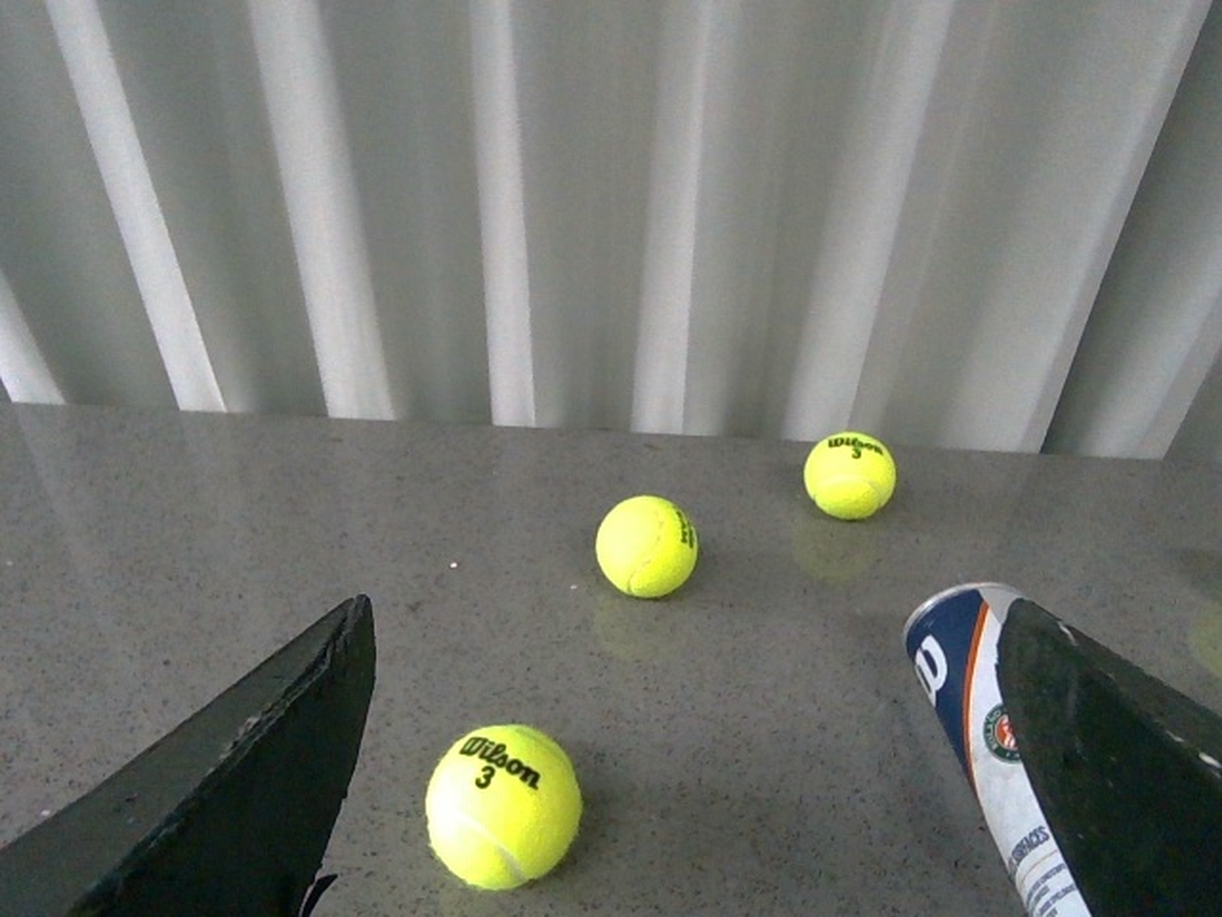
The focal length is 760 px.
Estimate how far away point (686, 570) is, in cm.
49.8
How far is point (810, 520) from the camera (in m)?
0.605
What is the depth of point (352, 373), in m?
0.692
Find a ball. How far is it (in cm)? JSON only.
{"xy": [505, 805], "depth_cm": 31.3}
